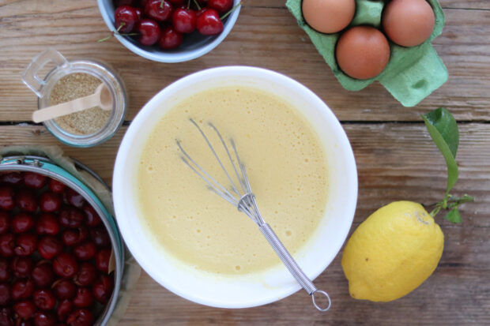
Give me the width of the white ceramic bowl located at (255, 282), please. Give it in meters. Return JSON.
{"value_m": 0.200}
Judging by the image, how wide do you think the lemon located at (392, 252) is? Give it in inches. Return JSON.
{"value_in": 2.8}
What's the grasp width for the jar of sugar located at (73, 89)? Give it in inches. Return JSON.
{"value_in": 2.9}
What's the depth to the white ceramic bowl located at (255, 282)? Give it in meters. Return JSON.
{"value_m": 0.598}
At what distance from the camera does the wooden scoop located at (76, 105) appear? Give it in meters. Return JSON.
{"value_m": 0.567}
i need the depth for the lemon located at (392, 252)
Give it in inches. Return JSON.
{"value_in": 22.5}
